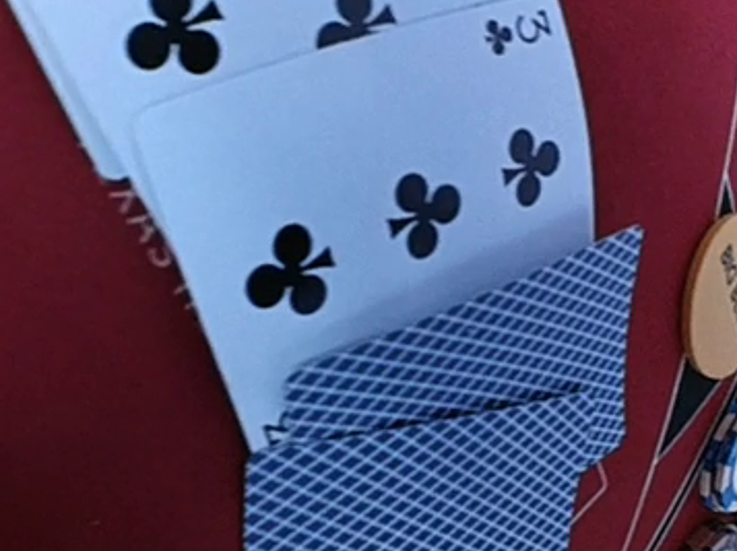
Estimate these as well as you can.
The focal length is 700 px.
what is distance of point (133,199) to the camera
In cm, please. 9.8 centimetres.
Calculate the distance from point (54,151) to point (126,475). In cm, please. 5.2 centimetres.
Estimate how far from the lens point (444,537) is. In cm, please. 14.0 centimetres.
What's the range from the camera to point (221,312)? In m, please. 0.104 metres.
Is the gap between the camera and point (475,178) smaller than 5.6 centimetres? No.
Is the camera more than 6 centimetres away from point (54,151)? Yes.
